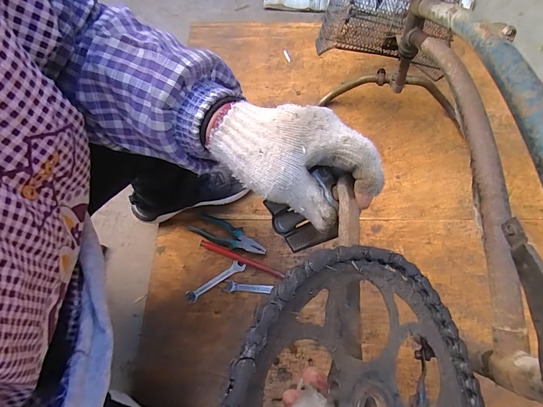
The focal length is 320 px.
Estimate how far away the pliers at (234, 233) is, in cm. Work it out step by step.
Edge pixels: (199, 216), (265, 248)
True size parallel to the image plane: about 17.7 cm
Size in the image = sqrt((265 - 199)^2 + (248 - 216)^2) = 73 px
Depth = focal length * true size / size in the image = 320 * 17.7 / 73 = 77.6 cm
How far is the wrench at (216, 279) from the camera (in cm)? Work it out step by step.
Edge pixels: (186, 299), (242, 263)
True size parallel to the image plane: about 15.2 cm
Size in the image = sqrt((242 - 186)^2 + (299 - 263)^2) = 67 px
Depth = focal length * true size / size in the image = 320 * 15.2 / 67 = 72.6 cm
